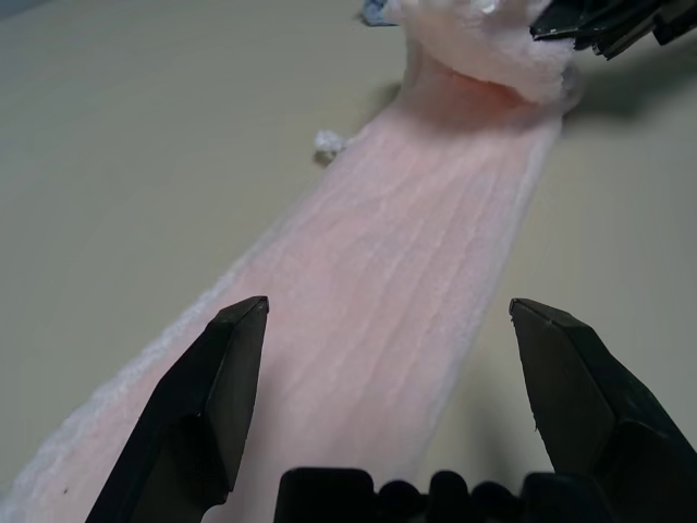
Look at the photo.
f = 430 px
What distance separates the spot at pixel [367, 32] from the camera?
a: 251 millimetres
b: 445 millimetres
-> b: 445 millimetres
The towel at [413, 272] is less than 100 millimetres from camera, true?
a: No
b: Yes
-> a: No
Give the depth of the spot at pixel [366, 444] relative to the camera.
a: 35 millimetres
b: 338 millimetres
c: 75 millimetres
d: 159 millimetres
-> d: 159 millimetres
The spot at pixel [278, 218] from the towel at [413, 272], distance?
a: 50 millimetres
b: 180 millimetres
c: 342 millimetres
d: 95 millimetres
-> d: 95 millimetres
